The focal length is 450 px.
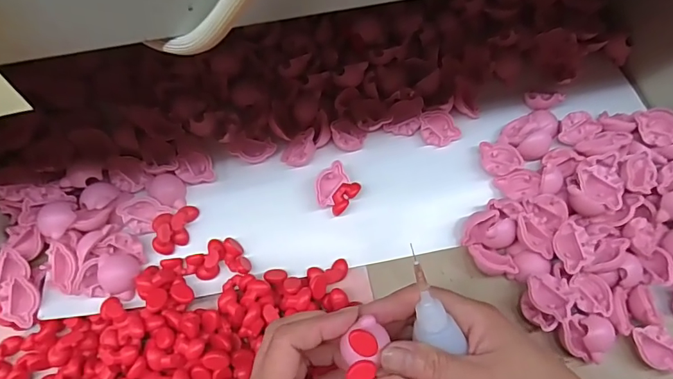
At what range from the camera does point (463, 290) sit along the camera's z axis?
35.2 centimetres

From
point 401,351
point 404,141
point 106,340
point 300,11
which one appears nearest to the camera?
point 300,11

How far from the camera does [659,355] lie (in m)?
0.32

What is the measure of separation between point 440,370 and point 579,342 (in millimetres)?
135

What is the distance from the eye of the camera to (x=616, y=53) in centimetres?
42.2

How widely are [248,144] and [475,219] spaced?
0.638 feet

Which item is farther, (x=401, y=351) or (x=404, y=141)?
(x=404, y=141)

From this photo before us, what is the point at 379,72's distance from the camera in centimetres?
40.1

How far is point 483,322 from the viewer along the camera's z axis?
26.5cm

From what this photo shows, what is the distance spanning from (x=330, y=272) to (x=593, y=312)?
0.19 m

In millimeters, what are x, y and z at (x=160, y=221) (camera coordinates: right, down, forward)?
(-134, 24, 342)

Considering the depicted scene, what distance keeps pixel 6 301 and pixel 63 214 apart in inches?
2.78

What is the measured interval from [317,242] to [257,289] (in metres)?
0.06

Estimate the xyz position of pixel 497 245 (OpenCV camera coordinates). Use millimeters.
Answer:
(123, 43, 345)

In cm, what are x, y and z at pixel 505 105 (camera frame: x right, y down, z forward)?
(15.2, -7.6, 40.5)

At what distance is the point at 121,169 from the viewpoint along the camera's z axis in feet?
1.19

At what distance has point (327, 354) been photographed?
28.4 cm

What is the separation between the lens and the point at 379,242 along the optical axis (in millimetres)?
362

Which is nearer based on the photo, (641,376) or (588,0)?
(641,376)

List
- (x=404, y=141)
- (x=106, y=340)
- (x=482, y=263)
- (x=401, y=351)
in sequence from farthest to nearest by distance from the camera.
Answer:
1. (x=404, y=141)
2. (x=482, y=263)
3. (x=106, y=340)
4. (x=401, y=351)

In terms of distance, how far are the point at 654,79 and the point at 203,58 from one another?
40.0cm

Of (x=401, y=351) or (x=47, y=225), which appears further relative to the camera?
(x=47, y=225)

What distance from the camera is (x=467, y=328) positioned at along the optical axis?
269 mm
